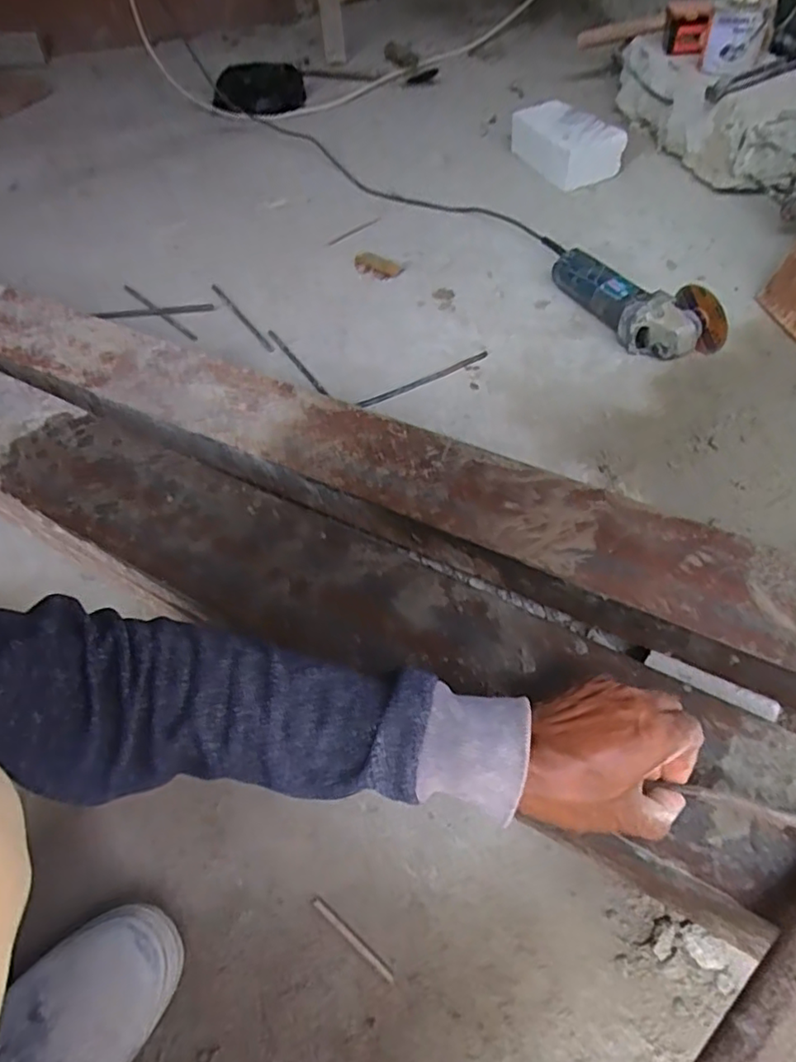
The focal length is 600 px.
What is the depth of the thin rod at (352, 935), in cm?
47.7
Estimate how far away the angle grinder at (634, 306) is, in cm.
85.6
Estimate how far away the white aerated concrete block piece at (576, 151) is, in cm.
115.6
